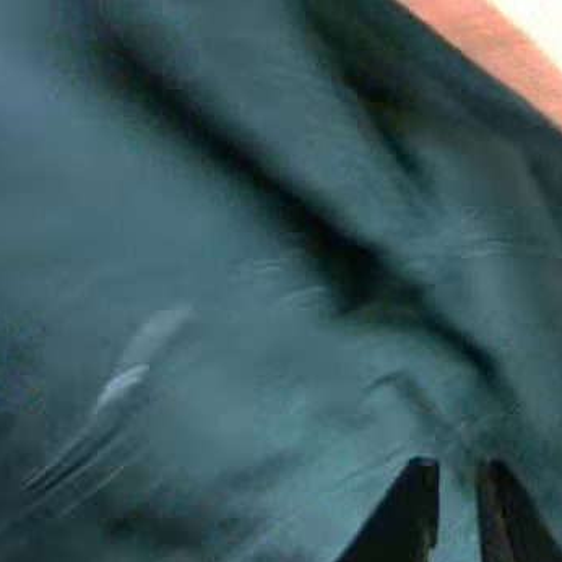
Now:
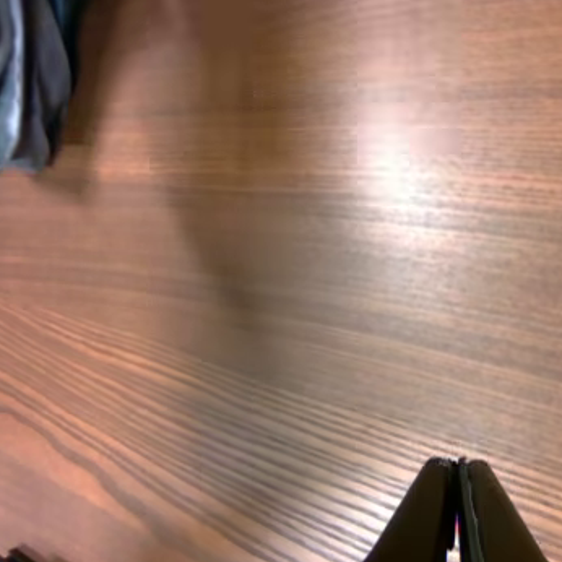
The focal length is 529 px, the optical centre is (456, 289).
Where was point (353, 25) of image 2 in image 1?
out of view
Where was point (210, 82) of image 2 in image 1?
out of view
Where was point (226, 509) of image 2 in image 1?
out of view
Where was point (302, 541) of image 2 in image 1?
out of view
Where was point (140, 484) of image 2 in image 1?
out of view
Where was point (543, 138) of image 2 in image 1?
out of view
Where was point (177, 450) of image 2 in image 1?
out of view
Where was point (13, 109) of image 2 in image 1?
out of view
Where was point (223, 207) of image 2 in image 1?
out of view
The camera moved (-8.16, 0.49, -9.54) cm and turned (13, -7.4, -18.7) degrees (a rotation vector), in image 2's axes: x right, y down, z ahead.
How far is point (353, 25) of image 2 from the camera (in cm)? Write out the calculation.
Match in image 1: out of view, so can't triangulate
Depth by eye ~ 30.7 cm
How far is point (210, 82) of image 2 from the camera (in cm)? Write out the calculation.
Match in image 1: out of view, so can't triangulate
Depth by eye ~ 36.2 cm
